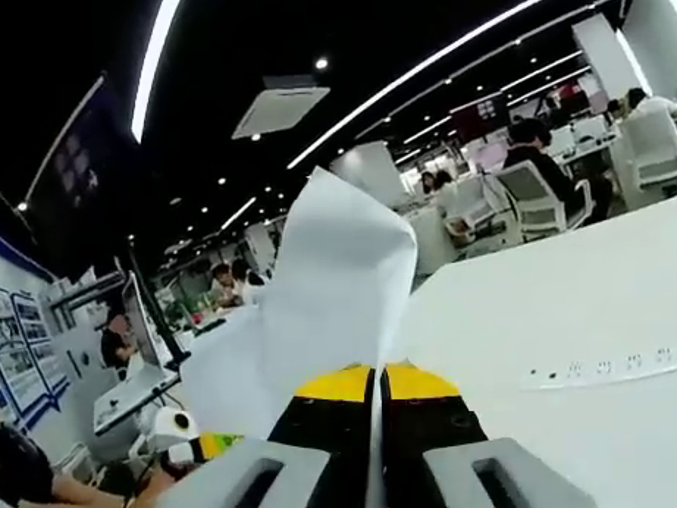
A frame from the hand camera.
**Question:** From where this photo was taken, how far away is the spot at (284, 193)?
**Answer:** 5.38 m or so.

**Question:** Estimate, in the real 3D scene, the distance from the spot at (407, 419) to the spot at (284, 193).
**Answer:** It's about 5.50 m.

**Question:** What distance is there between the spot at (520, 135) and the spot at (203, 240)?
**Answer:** Somewhere around 5.17 m.

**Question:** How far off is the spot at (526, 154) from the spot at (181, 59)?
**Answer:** About 2.91 m apart.

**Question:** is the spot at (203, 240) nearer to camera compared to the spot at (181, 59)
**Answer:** no

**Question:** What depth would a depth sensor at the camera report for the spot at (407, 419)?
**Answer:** 0.09 m.

